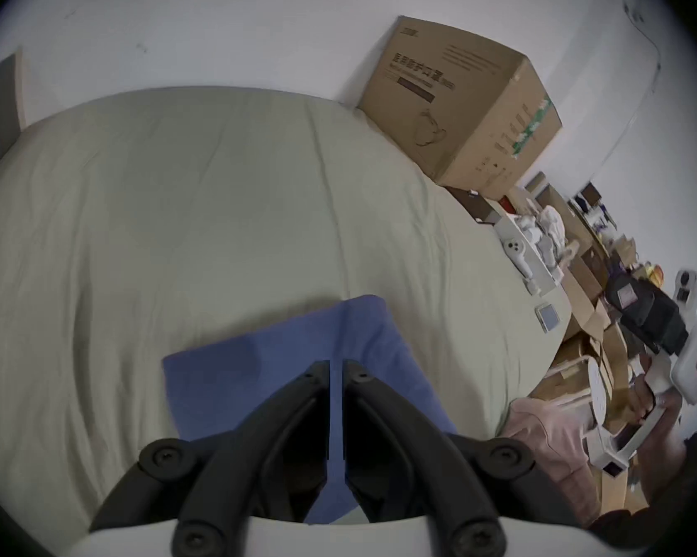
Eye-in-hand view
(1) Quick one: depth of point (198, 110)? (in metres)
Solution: I'd estimate 0.434 metres.
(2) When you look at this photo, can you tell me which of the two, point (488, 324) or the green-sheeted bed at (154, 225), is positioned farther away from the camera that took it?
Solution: Point (488, 324) is further.
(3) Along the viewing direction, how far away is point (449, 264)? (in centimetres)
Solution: 42.5 centimetres.
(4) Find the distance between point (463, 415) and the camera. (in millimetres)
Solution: 263 millimetres.
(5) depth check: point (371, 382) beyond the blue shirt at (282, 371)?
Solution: No.
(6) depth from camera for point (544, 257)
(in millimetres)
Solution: It's 618 millimetres away.
